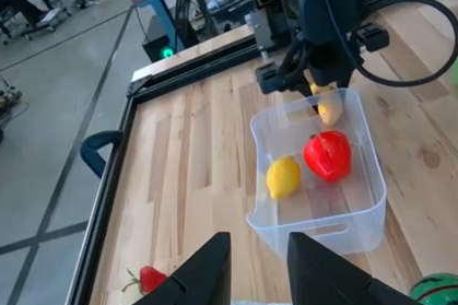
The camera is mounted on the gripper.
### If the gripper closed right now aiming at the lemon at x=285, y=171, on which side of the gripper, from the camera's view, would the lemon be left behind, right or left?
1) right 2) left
1) right

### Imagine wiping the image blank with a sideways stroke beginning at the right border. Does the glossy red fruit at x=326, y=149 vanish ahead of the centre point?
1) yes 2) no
1) yes

